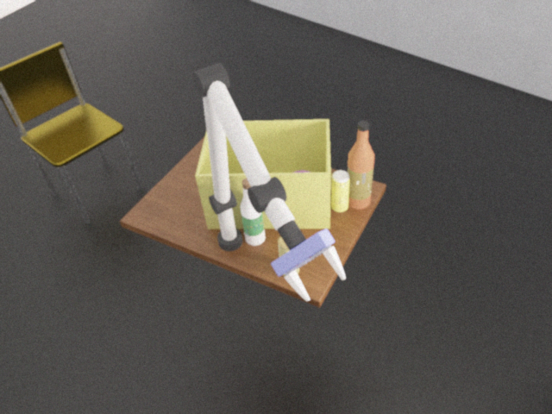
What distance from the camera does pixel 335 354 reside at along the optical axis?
2.270 metres

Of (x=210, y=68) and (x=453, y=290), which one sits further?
(x=453, y=290)

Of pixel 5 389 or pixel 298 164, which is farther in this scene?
pixel 5 389

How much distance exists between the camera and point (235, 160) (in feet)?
5.604

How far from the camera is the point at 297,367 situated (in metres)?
2.237

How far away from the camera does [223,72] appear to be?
41.39 inches

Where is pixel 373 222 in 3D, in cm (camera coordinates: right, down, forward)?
(54.7, 8.4, 282.8)

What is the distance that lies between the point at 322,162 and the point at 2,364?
1.795m

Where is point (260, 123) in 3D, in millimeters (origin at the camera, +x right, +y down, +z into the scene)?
(-50, -262, 1595)

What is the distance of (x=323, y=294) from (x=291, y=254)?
0.442 m

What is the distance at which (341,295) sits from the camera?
2.494m

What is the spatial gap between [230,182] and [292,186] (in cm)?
17.7

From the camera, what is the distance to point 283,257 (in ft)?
3.226

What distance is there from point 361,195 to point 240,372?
111.1cm

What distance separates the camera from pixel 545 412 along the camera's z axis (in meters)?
2.032

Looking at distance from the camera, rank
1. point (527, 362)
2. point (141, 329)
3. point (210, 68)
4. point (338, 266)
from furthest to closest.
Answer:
point (141, 329) > point (527, 362) > point (210, 68) > point (338, 266)

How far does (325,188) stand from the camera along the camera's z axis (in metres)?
1.434

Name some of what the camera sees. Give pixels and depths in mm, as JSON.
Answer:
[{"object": "can", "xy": [340, 191], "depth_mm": 1528}, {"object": "bottle", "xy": [360, 169], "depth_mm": 1485}]
